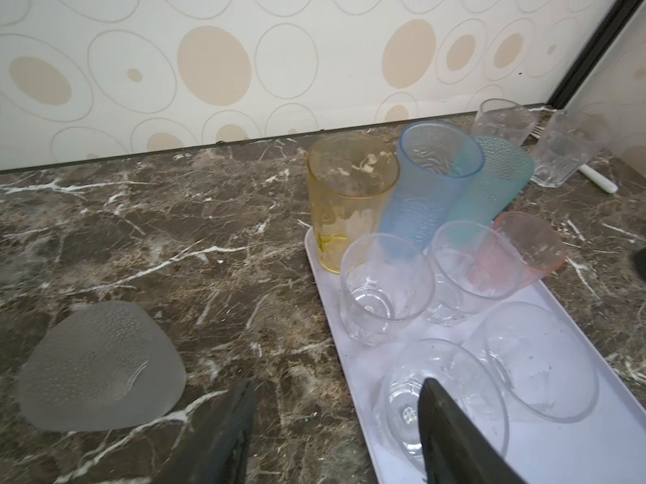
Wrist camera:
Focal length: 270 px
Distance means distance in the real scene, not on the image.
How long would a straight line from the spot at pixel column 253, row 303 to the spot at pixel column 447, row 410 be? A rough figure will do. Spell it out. Twenty-seven centimetres.
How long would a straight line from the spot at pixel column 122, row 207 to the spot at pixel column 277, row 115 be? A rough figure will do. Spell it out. Twenty-nine centimetres.
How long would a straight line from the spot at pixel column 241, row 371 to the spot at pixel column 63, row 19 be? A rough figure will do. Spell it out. Forty-five centimetres.
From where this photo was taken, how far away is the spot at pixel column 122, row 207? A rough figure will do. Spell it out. Thirty-nine centimetres.
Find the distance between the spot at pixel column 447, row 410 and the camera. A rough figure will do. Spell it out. Eight centimetres.
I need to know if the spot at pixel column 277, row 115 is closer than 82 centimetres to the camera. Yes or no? Yes.
